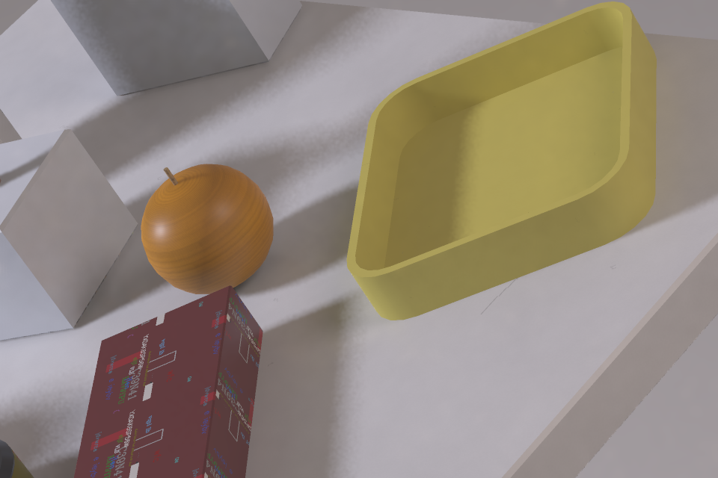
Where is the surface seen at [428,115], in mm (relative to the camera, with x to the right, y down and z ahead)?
(36, -64, 1413)

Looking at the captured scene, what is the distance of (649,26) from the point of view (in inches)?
109.58

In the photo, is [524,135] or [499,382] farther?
[524,135]

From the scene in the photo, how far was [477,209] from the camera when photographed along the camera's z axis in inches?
52.21

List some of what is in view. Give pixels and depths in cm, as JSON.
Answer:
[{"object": "tray", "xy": [506, 163], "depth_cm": 134.6}]

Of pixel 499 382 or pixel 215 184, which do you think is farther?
pixel 215 184

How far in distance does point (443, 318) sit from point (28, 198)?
0.891 feet

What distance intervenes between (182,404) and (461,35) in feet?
1.039

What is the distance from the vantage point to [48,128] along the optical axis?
1661mm

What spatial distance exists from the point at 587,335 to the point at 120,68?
1.663ft

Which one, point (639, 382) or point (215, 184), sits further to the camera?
point (215, 184)

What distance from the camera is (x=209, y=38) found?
1579 mm

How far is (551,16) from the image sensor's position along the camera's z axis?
2905 mm

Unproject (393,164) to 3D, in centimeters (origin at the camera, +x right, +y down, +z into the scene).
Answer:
(1.8, -3.8, 139.3)

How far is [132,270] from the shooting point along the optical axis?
4.806ft

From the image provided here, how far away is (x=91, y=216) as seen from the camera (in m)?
1.469

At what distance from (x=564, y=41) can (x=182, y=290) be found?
236 mm

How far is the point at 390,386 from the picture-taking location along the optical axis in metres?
1.251
